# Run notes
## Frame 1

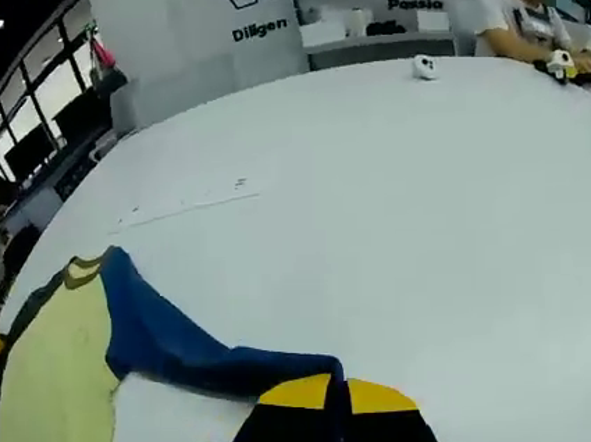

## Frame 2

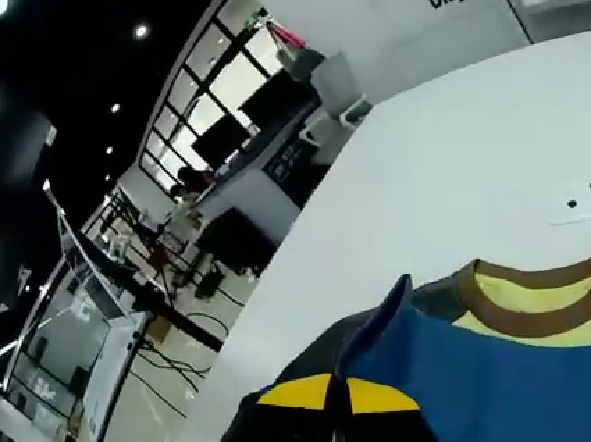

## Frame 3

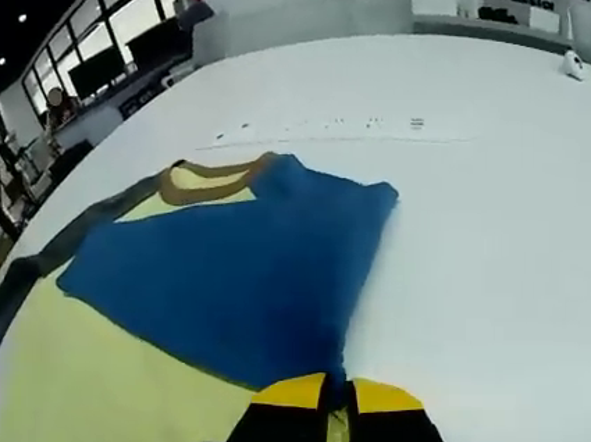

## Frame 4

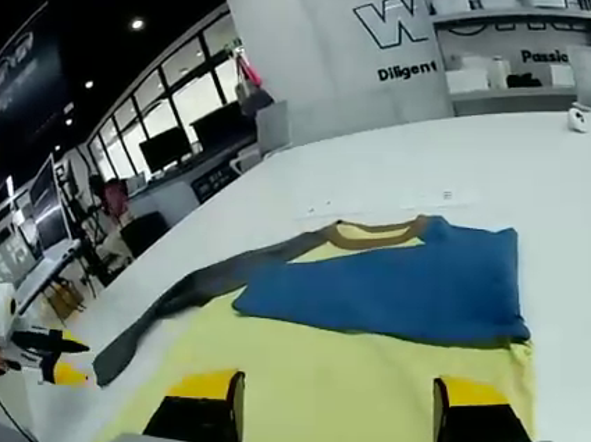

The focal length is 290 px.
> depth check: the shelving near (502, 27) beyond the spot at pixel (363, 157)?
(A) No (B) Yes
B
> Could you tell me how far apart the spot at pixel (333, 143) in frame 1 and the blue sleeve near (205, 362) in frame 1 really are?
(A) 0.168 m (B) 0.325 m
B
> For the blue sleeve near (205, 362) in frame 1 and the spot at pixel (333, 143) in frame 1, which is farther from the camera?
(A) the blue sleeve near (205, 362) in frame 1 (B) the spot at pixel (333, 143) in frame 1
B
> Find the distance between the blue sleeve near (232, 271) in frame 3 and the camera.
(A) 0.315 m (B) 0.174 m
B
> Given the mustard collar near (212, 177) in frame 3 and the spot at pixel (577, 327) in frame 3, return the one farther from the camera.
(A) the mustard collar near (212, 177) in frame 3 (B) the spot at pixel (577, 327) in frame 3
A
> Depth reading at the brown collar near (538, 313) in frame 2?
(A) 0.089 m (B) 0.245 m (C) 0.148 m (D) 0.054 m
C
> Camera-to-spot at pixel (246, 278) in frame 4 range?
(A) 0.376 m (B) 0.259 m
A
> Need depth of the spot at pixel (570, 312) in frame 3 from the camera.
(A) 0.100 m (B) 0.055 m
A
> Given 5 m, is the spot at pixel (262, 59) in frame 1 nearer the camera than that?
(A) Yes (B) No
A
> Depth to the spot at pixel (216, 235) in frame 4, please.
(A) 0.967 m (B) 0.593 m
B
